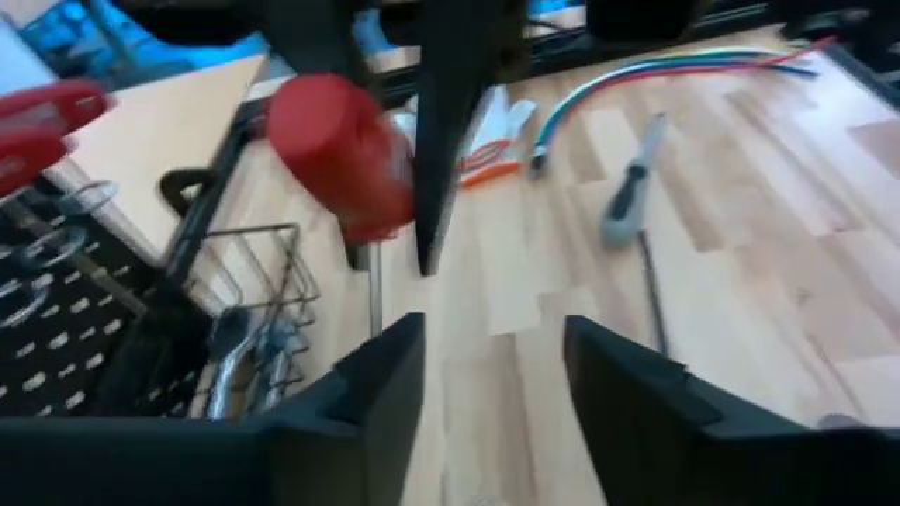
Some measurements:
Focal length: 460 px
In the hand cam, gripper up or down to aim squarely at the red T-handled key at pixel (x=33, y=146)? Answer: up
Determine if the red T-handled key at pixel (x=33, y=146) is positioned left of the end effector. Yes or no? Answer: Yes
distance camera the red T-handled key at pixel (x=33, y=146)
I need it in cm. Answer: 21
